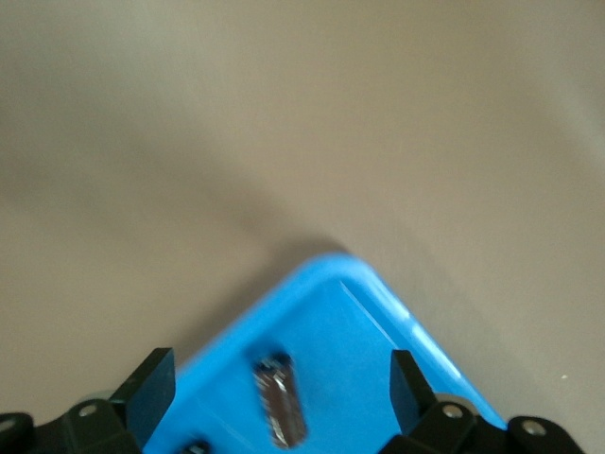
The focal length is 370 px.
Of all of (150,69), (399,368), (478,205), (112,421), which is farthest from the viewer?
(478,205)

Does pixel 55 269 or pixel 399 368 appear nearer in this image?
pixel 399 368

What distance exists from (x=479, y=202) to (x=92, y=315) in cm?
29.6

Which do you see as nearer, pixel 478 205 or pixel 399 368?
pixel 399 368

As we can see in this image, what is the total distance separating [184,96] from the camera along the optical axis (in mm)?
249

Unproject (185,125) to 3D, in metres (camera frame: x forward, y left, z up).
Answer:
(0.252, 0.083, 0.073)

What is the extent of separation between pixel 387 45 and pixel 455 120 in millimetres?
71

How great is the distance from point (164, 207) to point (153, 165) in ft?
0.10

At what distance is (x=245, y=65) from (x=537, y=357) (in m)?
0.31

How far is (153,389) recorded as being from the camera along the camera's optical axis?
13.0cm

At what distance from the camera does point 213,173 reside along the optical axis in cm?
25.7

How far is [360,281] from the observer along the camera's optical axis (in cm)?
24.0

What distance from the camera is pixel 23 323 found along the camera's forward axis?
26.3 cm

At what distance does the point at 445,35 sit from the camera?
25.4 centimetres

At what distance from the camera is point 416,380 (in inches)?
4.86

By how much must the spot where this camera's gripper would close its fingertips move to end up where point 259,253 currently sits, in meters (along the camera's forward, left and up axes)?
(0.102, 0.023, 0.046)

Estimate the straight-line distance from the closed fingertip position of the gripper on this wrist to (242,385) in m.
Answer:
0.13

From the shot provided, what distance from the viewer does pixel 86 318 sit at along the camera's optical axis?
10.45 inches

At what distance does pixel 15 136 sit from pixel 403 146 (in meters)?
0.27

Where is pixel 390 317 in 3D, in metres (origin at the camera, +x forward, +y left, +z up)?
(0.244, -0.057, -0.057)

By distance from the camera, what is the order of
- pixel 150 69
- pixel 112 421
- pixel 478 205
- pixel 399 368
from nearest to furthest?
pixel 112 421 → pixel 399 368 → pixel 150 69 → pixel 478 205

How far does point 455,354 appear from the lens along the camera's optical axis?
0.931 ft

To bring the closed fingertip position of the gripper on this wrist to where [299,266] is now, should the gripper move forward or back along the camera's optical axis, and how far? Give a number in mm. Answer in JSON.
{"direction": "forward", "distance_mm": 105}

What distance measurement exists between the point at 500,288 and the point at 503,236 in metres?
0.04

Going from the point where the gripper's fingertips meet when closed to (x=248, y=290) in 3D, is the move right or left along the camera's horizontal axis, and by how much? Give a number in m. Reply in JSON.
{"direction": "left", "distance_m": 0.032}

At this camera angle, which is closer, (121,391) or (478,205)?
(121,391)

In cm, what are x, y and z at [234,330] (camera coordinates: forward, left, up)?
(24.1, 4.7, -6.6)
